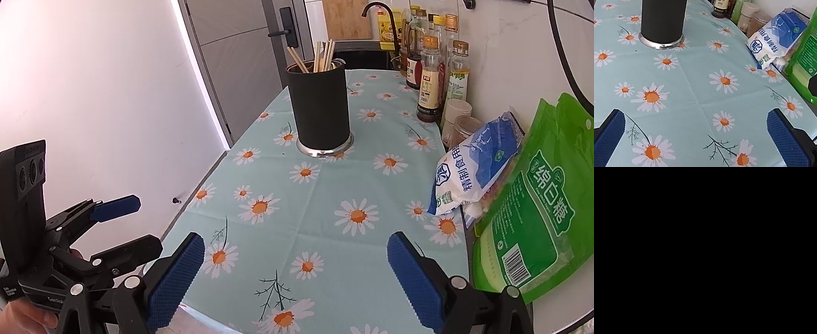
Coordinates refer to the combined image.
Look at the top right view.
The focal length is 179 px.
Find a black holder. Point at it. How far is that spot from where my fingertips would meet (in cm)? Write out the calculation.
Where the fingertips would meet: pixel (697, 107), depth ≈ 13.1 cm
Black holder: pixel (665, 10), depth ≈ 37.0 cm
Forward = object depth - fingertip depth = 37.0 - 13.1 = 23.9 cm
Right of the fingertips ≈ -6.9 cm
Down from the fingertips ≈ -14.5 cm
Straight-line distance = sqrt(forward^2 + right^2 + down^2) = sqrt(23.9^2 + (-6.9)^2 + (-14.5)^2) = 28.8 cm
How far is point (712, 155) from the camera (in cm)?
23.9
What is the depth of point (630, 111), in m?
0.27
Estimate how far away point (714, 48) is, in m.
0.46
